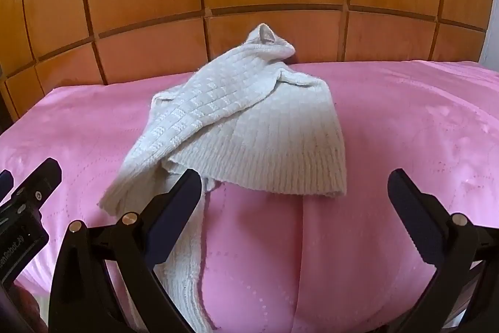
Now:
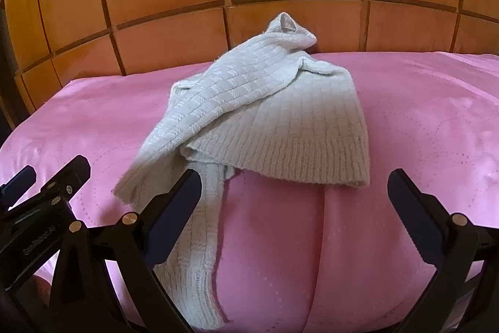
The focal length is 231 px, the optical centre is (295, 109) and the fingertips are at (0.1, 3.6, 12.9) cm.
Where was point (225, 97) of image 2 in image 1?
[205, 110]
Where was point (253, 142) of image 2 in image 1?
[232, 155]
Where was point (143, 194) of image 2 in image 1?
[127, 207]
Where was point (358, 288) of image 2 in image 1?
[339, 294]
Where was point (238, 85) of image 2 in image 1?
[217, 98]
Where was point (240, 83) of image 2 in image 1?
[220, 96]
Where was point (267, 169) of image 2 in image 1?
[246, 181]
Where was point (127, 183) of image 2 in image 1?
[112, 197]
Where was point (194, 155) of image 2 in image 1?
[175, 168]
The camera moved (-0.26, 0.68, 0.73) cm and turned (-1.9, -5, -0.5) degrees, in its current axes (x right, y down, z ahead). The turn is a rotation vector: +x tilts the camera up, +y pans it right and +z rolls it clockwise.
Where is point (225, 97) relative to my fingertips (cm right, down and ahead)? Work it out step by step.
Match in image 1: (205, 110)
Lens distortion: small
Without the rotation = (205, 110) rotated by (1.9, 5, 0.5) degrees = (228, 102)
Shift in y = 102 - 97 = 5 px, too small to triangulate
Depth by eye: about 29.9 cm
Right of the camera: about -9.4 cm
Down from the camera: about -1.7 cm
Offset = (right, down, depth) - fingertips = (-9.4, -1.7, 29.9) - (0.1, 3.6, 12.9) = (-9.5, -5.3, 17.0) cm
If I closed now, would that point be between the fingertips? no
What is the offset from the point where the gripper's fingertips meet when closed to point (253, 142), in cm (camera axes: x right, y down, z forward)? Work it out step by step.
Match in image 1: (232, 155)
Lens distortion: small
Without the rotation = (232, 155) rotated by (1.9, 5, 0.5) degrees = (253, 146)
Shift in y = 146 - 142 = 4 px, too small to triangulate
Depth by eye: about 27.1 cm
Right of the camera = (x - centre x) * depth / focal length = (253 - 295) * 27.1 / 231 = -4.9 cm
Down from the camera = (y - centre y) * depth / focal length = (142 - 109) * 27.1 / 231 = 3.9 cm
Offset = (right, down, depth) - fingertips = (-4.9, 3.9, 27.1) - (0.1, 3.6, 12.9) = (-5.0, 0.3, 14.2) cm
If I closed now, would that point be between the fingertips? no
